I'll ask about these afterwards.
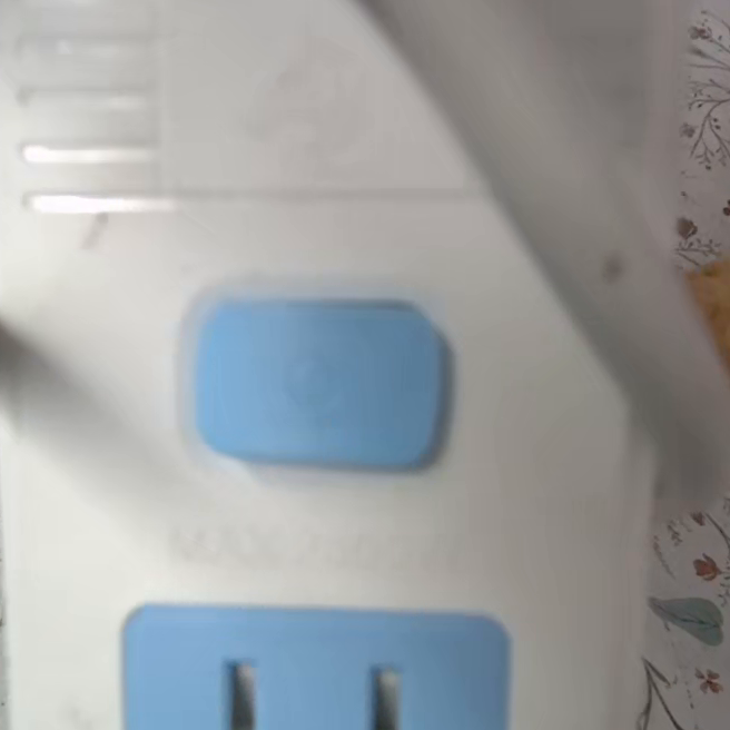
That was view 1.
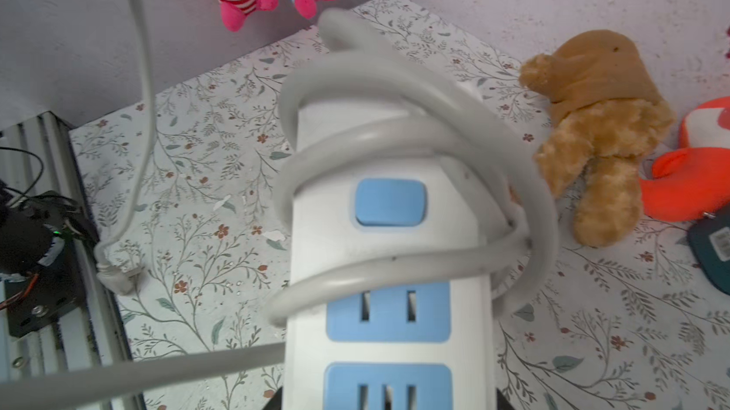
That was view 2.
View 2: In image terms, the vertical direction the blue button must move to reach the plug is down.
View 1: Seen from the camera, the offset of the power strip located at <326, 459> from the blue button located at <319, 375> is 0.001 m right, 0.006 m down and 0.001 m forward.
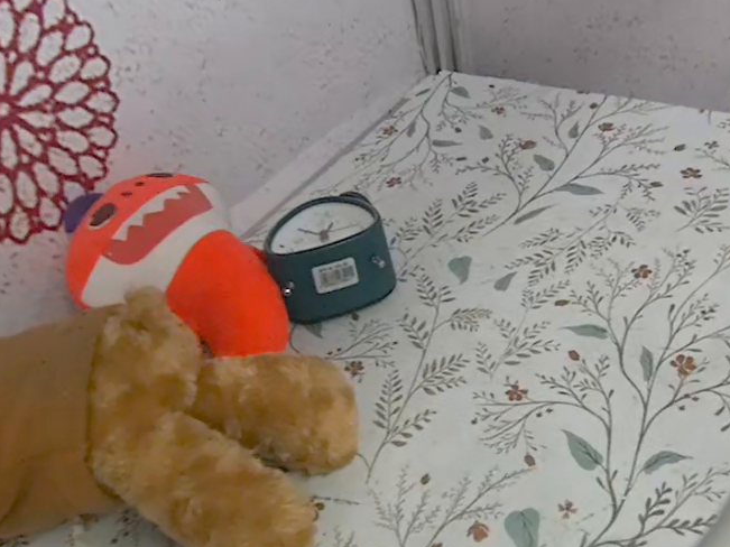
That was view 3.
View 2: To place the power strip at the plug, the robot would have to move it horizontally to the left in the image.
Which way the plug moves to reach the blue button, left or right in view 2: right.
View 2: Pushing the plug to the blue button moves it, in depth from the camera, closer
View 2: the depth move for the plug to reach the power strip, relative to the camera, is closer
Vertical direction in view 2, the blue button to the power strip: down.
